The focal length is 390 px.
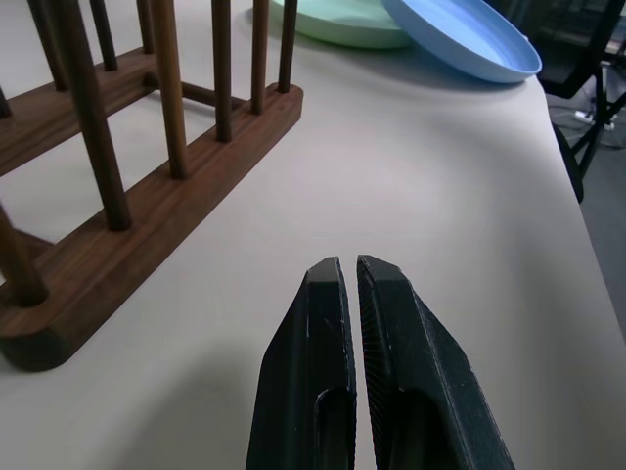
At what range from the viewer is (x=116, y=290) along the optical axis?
0.134 meters

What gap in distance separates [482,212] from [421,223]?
0.042m

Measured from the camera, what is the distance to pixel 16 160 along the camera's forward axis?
193 millimetres

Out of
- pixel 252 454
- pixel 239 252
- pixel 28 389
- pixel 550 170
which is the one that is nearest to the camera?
pixel 252 454

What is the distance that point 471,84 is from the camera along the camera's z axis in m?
0.367

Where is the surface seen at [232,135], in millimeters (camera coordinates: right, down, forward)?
(-42, -52, 198)

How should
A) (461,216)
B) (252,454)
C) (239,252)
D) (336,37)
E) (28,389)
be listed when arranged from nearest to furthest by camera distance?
(252,454), (28,389), (239,252), (461,216), (336,37)

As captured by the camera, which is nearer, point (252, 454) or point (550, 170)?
point (252, 454)

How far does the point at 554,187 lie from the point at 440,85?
15.7 centimetres

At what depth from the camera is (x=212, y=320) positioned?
0.146 metres

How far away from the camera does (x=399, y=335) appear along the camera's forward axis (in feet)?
0.218

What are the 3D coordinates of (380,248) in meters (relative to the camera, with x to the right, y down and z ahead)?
(0.033, 0.006, 0.186)

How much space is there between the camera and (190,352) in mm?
135

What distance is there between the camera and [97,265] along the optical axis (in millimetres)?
128

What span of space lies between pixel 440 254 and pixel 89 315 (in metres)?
0.152

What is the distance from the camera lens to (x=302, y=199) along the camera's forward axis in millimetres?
208

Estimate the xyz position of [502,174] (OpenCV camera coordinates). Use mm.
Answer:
(125, -41, 253)

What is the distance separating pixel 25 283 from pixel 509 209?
231 millimetres

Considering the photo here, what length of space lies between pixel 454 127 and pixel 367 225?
5.85 inches

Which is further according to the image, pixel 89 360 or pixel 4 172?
pixel 4 172

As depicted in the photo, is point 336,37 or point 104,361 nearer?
point 104,361

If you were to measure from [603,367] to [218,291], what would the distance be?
15.8cm

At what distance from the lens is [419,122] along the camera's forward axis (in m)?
0.294
